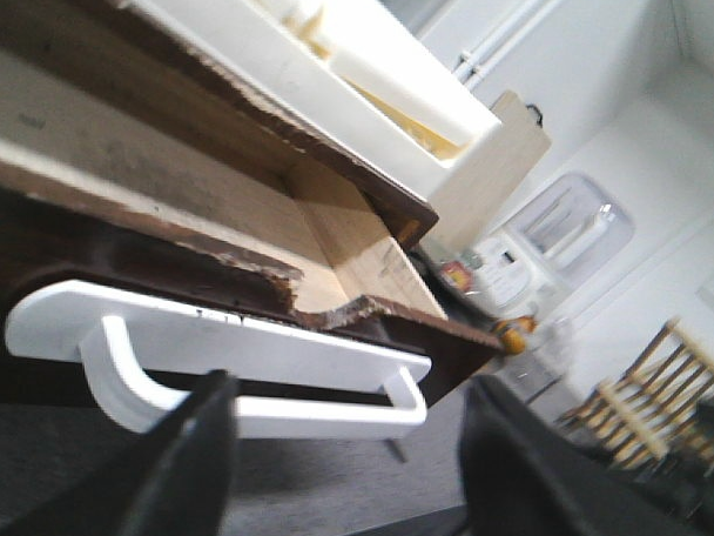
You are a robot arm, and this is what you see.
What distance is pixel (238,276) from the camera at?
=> Somewhere near 7.5 in.
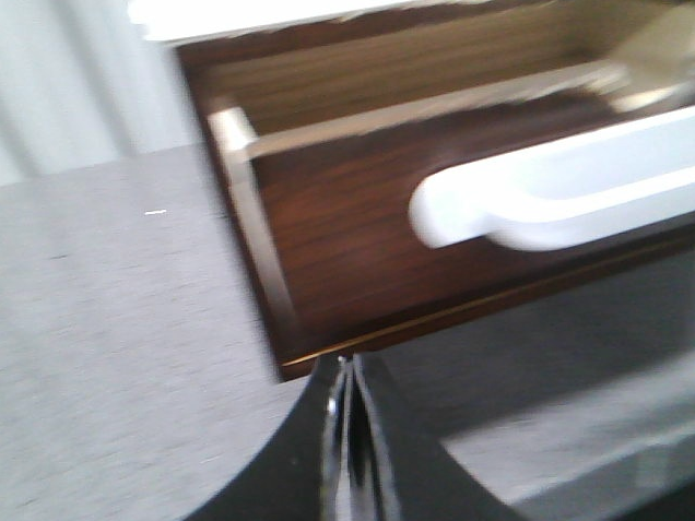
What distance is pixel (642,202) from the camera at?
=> Somewhere near 6.9 in.
